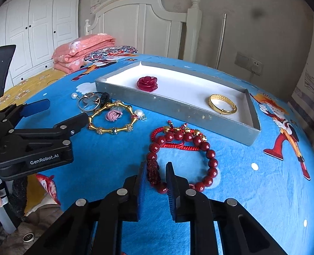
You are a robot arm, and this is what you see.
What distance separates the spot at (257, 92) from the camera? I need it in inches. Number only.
14.4
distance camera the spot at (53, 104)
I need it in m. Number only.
0.230
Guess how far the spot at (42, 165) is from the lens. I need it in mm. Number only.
77
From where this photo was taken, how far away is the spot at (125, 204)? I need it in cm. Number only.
6.3
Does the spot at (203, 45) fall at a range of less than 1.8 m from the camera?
Yes.
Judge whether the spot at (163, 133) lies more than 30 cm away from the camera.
No.
